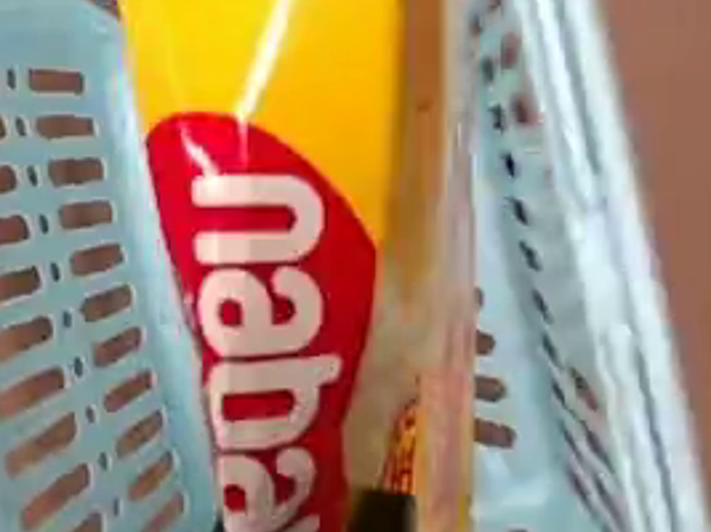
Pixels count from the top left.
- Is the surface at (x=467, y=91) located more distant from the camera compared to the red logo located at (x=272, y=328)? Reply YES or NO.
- YES
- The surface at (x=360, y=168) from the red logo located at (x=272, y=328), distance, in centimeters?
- 1.9 cm
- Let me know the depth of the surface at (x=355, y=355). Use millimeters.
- 113 mm
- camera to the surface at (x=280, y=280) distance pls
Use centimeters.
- 10.8 cm
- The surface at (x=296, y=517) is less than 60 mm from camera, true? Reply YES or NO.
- NO
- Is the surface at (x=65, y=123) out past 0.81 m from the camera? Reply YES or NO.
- NO
